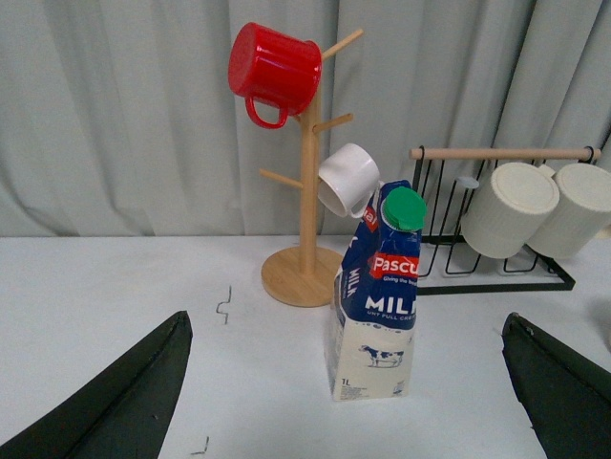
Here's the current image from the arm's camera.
depth at the point at <12, 267>: 543 mm
line length the point at <104, 325> to the point at <231, 354>: 163 mm
the point at <140, 273> distance from lens: 536 mm
excess range of the point at <231, 354> relative to the point at <409, 413>: 58 mm
measured distance the point at <140, 273> to the point at <12, 267>: 189 mm
the point at <110, 342> to the point at <463, 214> straight line: 471 mm
the point at <104, 325> z-depth: 453 mm
